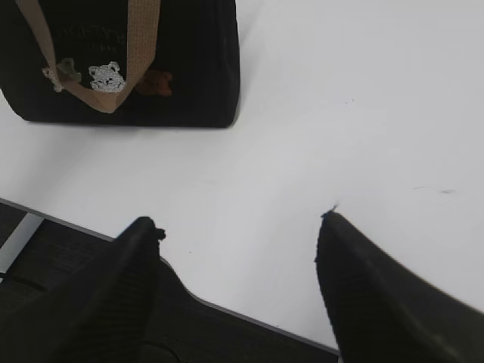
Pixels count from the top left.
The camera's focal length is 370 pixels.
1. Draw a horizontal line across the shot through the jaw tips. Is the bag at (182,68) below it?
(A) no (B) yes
(A) no
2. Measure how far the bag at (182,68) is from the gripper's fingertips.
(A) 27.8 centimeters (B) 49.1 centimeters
(A) 27.8 centimeters
